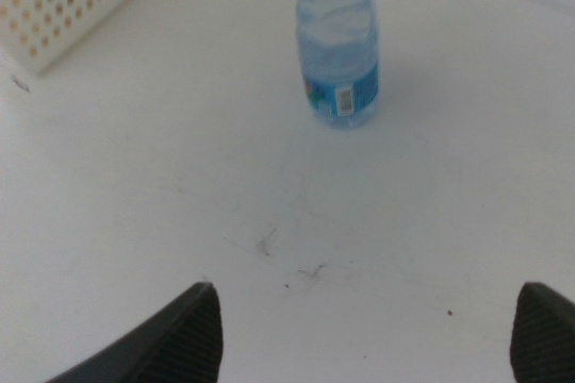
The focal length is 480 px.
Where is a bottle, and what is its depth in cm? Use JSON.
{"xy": [340, 64], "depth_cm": 36.3}
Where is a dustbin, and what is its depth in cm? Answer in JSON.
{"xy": [48, 26], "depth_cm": 47.9}
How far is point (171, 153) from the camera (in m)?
0.446
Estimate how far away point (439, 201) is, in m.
0.402
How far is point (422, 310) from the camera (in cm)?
35.3
